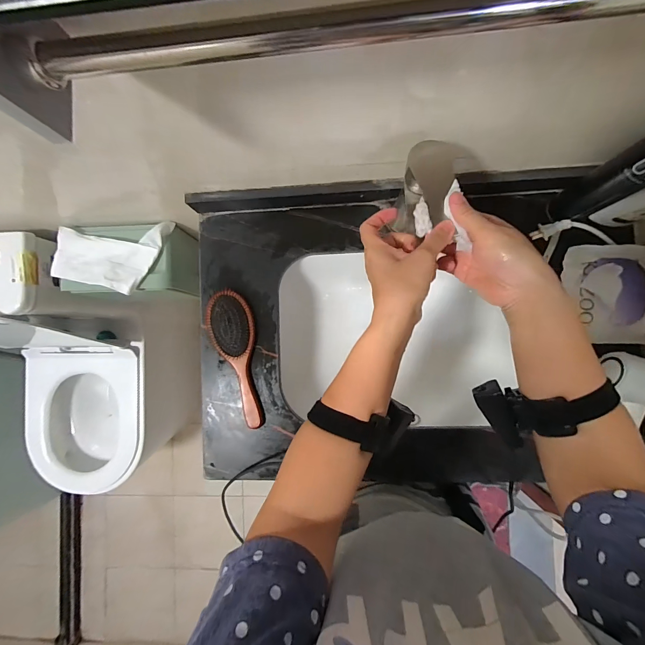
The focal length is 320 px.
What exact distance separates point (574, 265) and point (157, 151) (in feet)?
2.409

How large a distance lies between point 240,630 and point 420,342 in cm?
53.2

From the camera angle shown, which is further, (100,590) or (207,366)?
(100,590)

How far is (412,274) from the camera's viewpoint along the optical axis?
0.303 m

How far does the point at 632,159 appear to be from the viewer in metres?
0.365

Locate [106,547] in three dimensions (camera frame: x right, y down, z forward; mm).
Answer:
(-943, 983, 1407)

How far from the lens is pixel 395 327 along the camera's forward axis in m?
0.299

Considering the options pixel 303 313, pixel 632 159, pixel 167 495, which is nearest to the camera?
pixel 632 159

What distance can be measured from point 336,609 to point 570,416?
0.260 metres

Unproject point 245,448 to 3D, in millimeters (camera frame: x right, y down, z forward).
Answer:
(-128, 209, 536)

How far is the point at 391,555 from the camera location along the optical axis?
1.072 feet

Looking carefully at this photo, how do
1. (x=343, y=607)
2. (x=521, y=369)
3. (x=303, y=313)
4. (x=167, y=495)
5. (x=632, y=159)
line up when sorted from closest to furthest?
(x=343, y=607)
(x=521, y=369)
(x=632, y=159)
(x=303, y=313)
(x=167, y=495)

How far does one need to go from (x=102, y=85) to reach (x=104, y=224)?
261 millimetres

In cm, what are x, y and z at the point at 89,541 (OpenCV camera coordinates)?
(-102.1, 96.0, 141.0)

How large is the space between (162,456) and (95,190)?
1.102 meters

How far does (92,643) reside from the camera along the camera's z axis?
1.386 meters

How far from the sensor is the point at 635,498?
0.892ft

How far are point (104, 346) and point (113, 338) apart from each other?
3.3cm

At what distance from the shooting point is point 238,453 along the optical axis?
0.538 metres

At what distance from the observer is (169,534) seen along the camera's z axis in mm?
1415

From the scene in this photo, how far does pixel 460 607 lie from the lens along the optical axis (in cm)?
26.2

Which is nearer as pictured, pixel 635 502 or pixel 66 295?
pixel 635 502

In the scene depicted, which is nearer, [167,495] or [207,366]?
[207,366]
